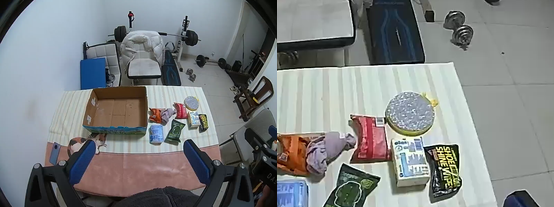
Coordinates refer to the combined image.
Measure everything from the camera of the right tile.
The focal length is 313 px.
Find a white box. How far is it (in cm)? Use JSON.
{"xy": [411, 162], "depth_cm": 58.2}
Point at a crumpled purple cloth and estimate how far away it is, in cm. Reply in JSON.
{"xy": [327, 150], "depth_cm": 60.0}
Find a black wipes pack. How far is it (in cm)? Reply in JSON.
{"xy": [444, 170], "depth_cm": 59.2}
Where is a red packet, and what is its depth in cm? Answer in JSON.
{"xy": [370, 145], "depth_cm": 62.0}
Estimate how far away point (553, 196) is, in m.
1.27
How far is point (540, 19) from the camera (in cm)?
214.2
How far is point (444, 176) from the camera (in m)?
0.58
